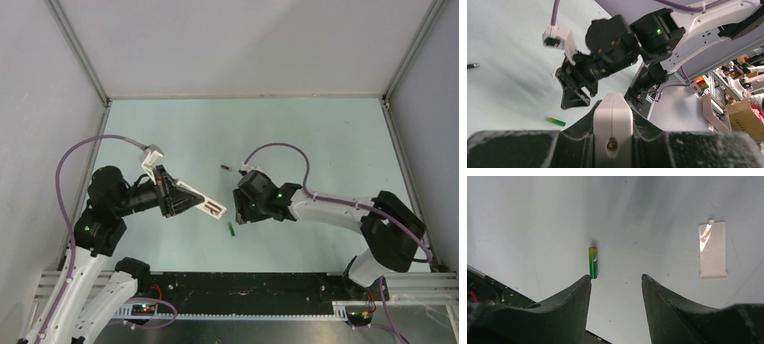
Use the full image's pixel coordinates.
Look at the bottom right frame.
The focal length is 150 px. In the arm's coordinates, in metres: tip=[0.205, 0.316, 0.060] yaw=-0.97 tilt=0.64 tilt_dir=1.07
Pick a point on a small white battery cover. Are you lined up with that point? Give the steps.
Small white battery cover: at (713, 250)
Where the gripper would land if lowered straight down: (628, 262)
Error right in the image ≈ 0.092 m
Error up in the image ≈ 0.023 m
Image right, in the arm's axes = (cos(yaw), sin(yaw)) = (cos(-0.97), sin(-0.97)) = (0.565, -0.825)
Image up, in the arm's axes = (-sin(yaw), cos(yaw)) = (0.825, 0.565)
Move = error right × image right + error up × image up = 0.092 × (0.565, -0.825) + 0.023 × (0.825, 0.565) = (0.071, -0.063) m
Target = tip + move = (0.205, 0.316) + (0.071, -0.063) = (0.276, 0.253) m
Distance to move = √(0.071² + (-0.063)²) = 0.095 m
Lined up (within 0.02 m)? 0.095 ≥ 0.02, so no
